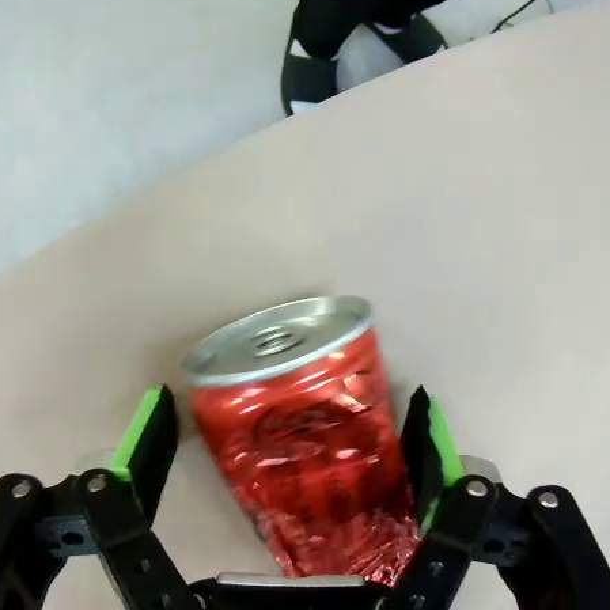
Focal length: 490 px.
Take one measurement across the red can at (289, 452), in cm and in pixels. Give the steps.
Real size ≈ 4.6 cm
Edges: (218, 467), (396, 432)
Apparent size = √((396 − 218)² + (467 − 432)²) = 181 px
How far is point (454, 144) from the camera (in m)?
0.148
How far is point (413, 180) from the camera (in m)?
0.149
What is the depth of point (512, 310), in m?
0.156
